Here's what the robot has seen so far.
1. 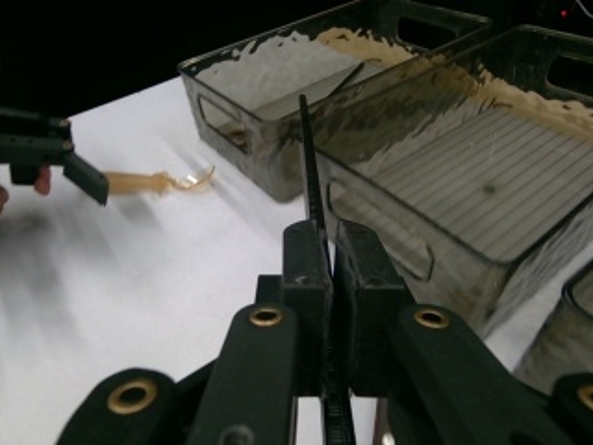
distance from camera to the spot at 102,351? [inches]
~9.8 inches.

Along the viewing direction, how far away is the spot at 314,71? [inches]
~18.6 inches.

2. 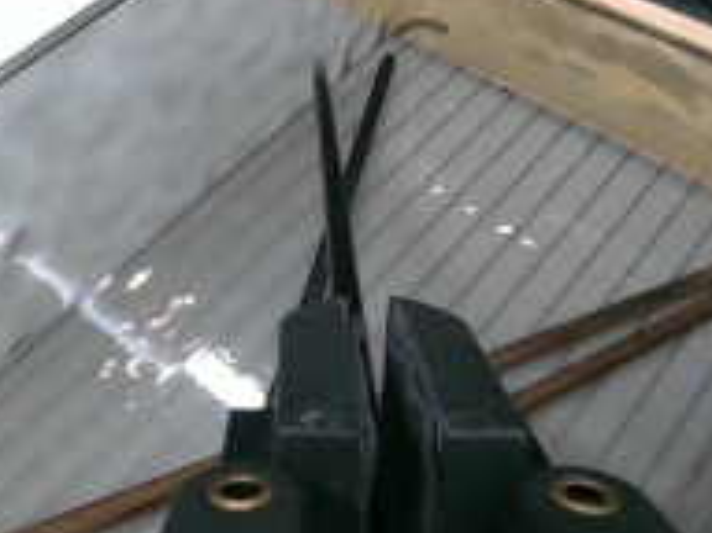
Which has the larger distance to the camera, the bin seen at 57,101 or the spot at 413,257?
The spot at 413,257.

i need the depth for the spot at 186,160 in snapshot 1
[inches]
~15.5 inches.

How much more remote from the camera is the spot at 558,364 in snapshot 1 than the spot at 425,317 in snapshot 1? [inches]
~4.1 inches.

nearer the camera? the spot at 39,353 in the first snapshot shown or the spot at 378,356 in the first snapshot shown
The spot at 378,356 in the first snapshot shown.

